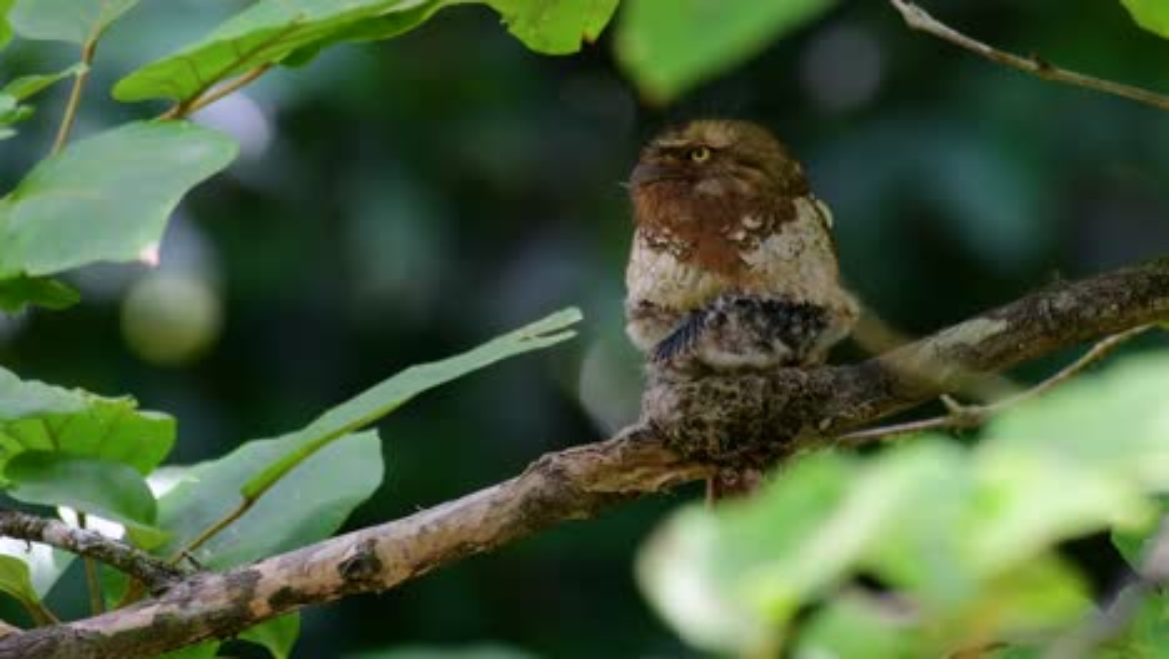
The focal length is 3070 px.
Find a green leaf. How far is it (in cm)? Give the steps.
Pixel: (408, 390)
Opposite edges: (243, 488), (578, 310)
Apparent span = sqrt((578 - 243)^2 + (488 - 310)^2) = 379 px
Actual span: about 15.4 cm
Distance = focal length * actual span / apparent span = 3070 * 15.4 / 379 = 124.7 cm
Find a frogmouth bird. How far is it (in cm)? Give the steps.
Pixel: (730, 255)
Opposite edges: (688, 123), (765, 368)
Apparent span = sqrt((765 - 688)^2 + (368 - 123)^2) = 257 px
Actual span: about 13.5 cm
Distance = focal length * actual span / apparent span = 3070 * 13.5 / 257 = 161.3 cm
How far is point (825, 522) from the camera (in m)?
0.844
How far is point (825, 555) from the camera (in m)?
0.839
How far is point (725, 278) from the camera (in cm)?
160.3
